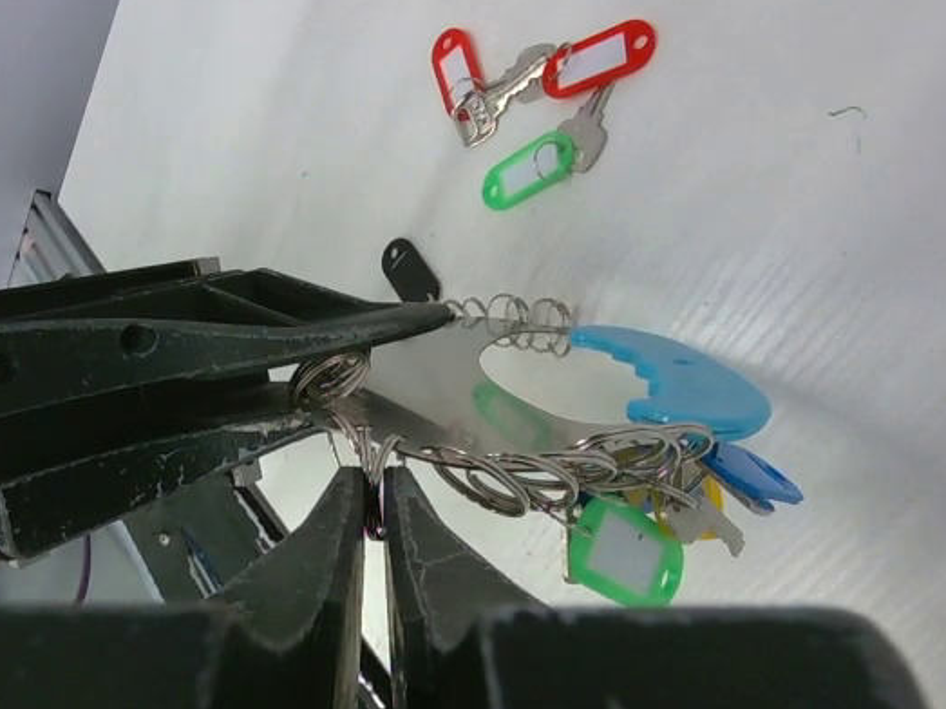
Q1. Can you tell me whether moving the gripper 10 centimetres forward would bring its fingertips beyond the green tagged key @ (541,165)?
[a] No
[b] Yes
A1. a

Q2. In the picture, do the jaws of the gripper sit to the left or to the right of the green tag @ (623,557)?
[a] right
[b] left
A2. b

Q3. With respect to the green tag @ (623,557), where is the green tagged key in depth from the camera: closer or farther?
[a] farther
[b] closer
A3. a

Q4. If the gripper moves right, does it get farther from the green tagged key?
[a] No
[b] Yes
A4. a

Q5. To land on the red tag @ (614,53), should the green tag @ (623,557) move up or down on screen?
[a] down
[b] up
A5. b

